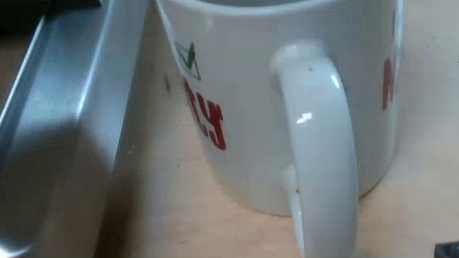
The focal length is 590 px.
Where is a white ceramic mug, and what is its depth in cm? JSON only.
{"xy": [281, 13], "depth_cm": 16.1}
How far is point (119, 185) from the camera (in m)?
0.252
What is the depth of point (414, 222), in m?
0.223
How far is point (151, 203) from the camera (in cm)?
24.3
